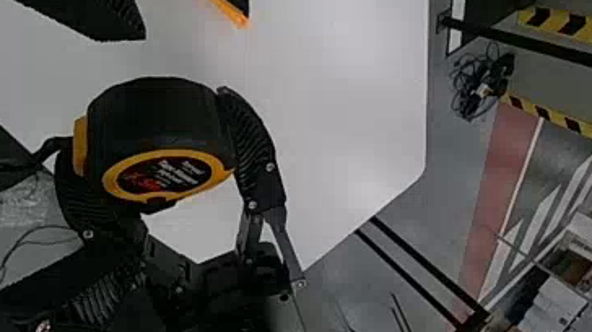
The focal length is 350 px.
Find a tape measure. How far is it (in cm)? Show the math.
Location: (153, 147)
Opposite edges: (73, 169), (219, 120)
Size in pixels = √((219 − 73)² + (169 − 120)²) = 154 px
Actual size ≈ 6.9 cm
Depth = focal length × actual size ÷ size in pixels = 350 × 6.9 ÷ 154 = 15.7 cm
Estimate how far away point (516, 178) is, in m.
3.859
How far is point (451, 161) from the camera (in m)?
2.790
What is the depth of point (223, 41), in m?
0.421
